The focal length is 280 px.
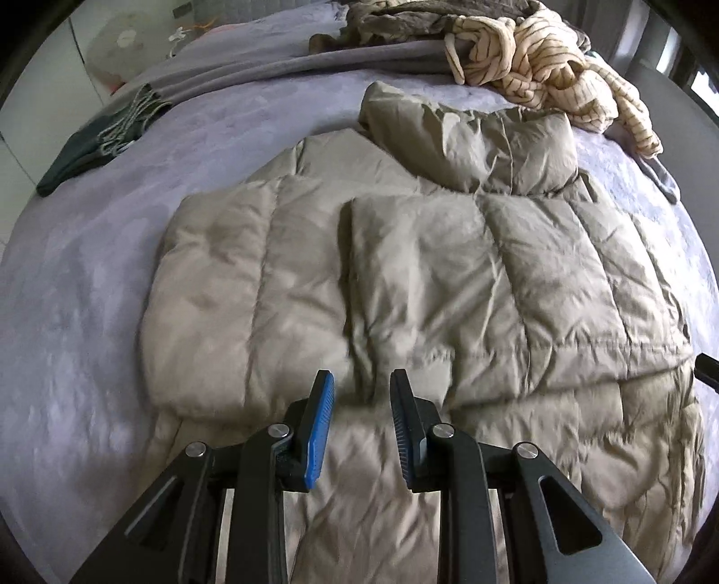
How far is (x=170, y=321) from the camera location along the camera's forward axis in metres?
0.148

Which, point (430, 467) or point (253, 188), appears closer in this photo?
point (430, 467)

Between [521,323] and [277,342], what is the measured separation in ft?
0.466

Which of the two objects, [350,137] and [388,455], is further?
[350,137]

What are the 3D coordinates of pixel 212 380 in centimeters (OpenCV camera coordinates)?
(-8.5, 4.2, 13.7)

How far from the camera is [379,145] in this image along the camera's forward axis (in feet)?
0.684

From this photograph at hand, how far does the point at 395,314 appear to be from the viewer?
0.152 m

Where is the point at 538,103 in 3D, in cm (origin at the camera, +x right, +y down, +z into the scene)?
(33.2, -38.1, 33.5)

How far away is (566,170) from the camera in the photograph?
19.3 cm

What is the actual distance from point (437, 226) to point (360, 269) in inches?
2.49

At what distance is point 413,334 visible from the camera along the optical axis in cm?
14.7

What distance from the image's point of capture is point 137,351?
0.541 feet

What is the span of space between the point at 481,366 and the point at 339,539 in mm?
121

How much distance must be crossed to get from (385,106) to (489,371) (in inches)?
8.75

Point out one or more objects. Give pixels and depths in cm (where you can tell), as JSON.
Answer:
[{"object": "cream striped garment", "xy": [539, 59]}, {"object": "beige quilted puffer jacket", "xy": [450, 279], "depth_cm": 16.1}, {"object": "lilac bed cover", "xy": [81, 279]}, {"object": "grey blanket", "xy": [266, 64]}, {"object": "dark fringed cloth", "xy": [90, 139]}]

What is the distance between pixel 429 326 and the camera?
0.489 ft

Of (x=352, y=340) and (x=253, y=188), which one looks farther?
(x=253, y=188)

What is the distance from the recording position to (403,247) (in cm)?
16.8
